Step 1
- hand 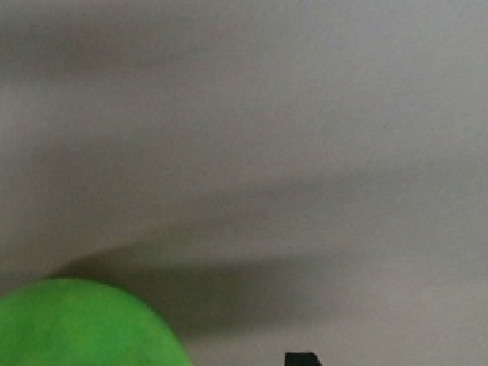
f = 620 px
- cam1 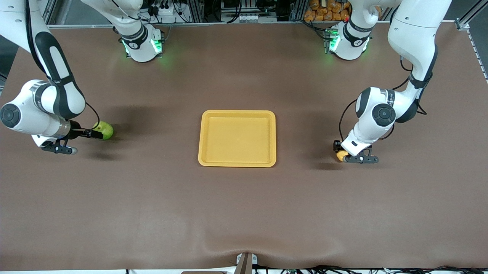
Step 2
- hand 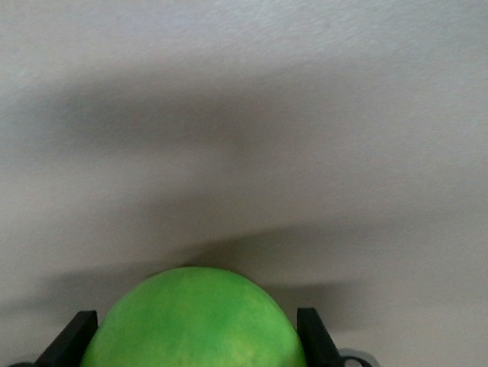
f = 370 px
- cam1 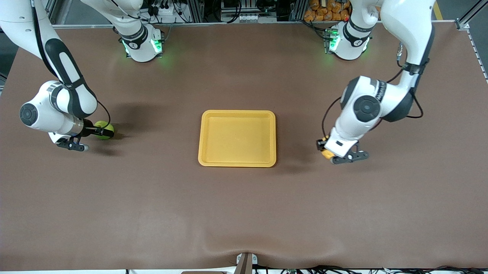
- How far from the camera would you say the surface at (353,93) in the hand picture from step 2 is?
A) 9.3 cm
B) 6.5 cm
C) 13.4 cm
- C
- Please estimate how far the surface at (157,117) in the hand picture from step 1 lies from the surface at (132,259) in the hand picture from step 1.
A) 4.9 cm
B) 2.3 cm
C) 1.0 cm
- A
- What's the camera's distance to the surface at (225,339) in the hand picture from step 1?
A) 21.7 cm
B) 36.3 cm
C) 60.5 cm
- A
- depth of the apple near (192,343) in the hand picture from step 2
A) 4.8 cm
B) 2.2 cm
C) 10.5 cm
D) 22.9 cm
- C
